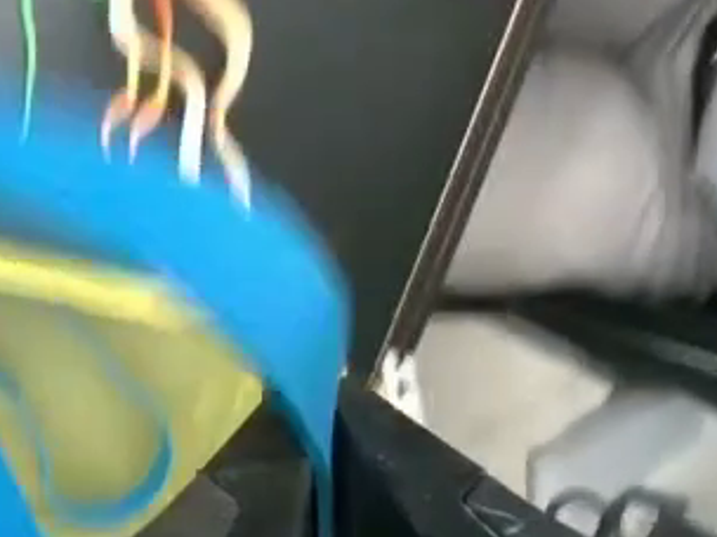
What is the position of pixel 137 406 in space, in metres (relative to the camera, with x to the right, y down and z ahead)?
(-0.097, 0.061, 0.326)

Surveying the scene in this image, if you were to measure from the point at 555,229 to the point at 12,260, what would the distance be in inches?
16.43

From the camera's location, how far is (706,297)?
26.33 inches

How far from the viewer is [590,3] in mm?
590

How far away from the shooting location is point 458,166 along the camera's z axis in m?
0.40

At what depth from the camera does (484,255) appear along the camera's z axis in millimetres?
588

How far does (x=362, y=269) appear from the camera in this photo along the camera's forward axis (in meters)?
0.39

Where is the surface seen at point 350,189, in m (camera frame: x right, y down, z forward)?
(-0.005, -0.038, 0.369)

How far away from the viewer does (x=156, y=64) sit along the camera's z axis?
0.960ft

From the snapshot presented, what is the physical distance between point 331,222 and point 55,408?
153mm

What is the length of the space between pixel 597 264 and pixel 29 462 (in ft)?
1.52

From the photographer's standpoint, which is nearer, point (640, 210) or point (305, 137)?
point (305, 137)

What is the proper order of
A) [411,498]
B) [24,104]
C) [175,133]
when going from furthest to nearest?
1. [175,133]
2. [24,104]
3. [411,498]

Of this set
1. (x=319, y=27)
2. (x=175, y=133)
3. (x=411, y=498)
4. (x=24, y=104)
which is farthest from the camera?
(x=319, y=27)

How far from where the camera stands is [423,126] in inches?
15.03

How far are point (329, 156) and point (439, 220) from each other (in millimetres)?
79

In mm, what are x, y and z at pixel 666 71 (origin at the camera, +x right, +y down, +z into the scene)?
(226, -147, 607)

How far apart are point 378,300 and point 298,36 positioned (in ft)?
0.46

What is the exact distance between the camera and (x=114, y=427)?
32.2 centimetres

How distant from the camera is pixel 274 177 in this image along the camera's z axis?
0.34 meters

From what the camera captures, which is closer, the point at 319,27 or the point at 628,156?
the point at 319,27

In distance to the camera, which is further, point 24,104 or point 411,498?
point 24,104

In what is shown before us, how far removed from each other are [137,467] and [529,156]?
35.9 cm
